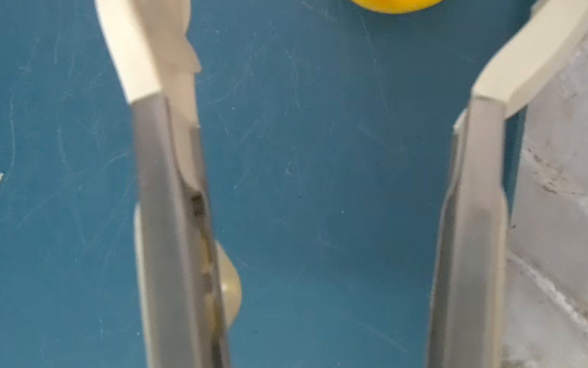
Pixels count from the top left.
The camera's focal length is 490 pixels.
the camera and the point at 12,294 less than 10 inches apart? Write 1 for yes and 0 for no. 1
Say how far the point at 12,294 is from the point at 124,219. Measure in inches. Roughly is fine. About 2 inches
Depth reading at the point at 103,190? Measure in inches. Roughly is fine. About 8 inches
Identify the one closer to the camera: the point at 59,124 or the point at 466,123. The point at 466,123
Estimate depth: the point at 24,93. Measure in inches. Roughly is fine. About 8 inches
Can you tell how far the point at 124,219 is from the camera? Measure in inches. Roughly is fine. About 8 inches
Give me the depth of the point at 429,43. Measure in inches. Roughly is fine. About 8 inches
